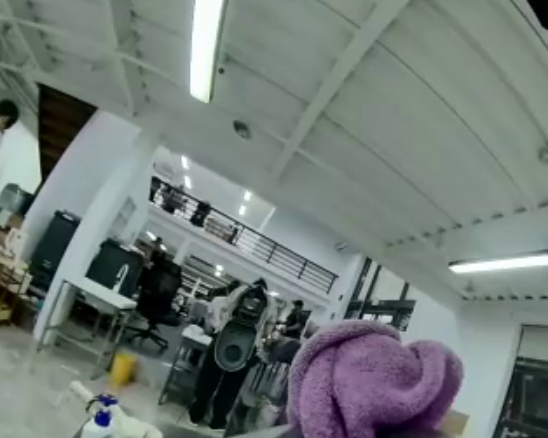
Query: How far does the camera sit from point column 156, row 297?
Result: 133.3 inches
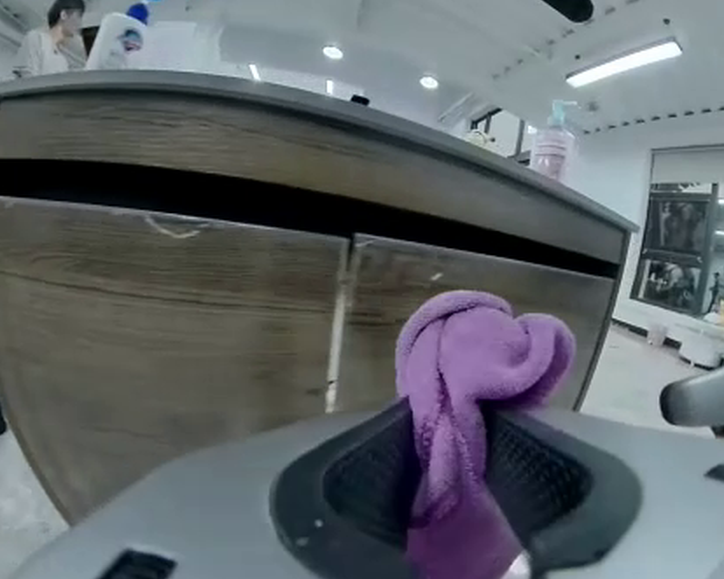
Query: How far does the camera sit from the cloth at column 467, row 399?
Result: 3.5 inches
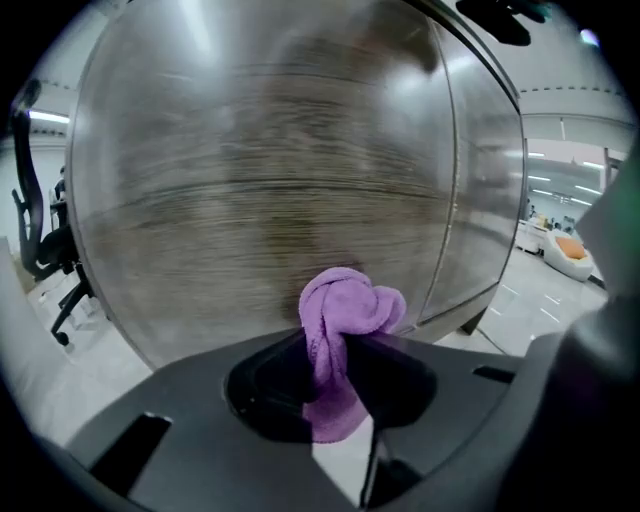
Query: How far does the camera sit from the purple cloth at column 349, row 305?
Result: 3.6 inches
